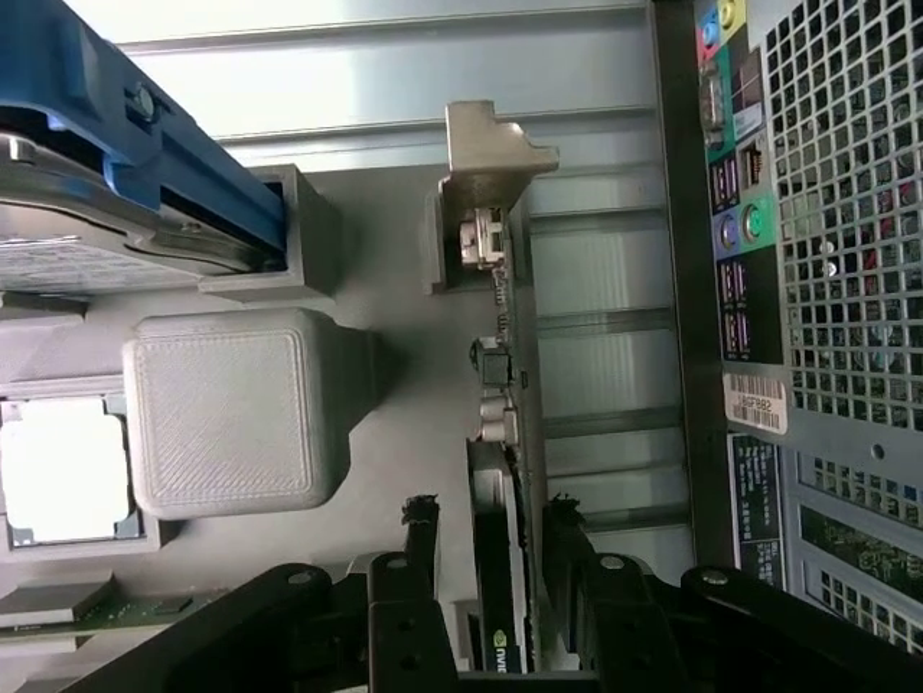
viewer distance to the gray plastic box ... 7.6 centimetres.
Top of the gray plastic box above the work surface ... 14.2 centimetres.
